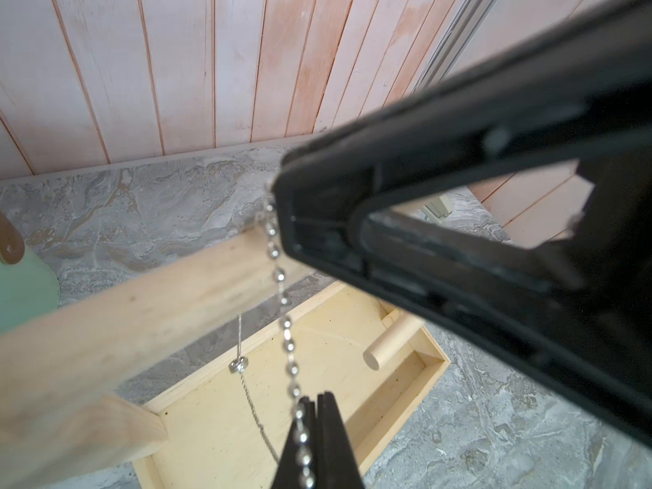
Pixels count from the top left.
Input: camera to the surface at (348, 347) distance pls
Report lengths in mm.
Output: 325
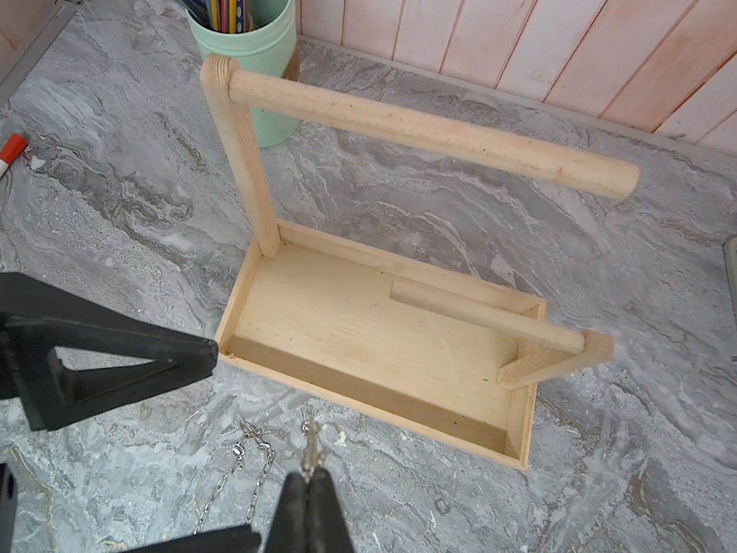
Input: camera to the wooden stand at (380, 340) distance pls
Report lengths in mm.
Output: 434
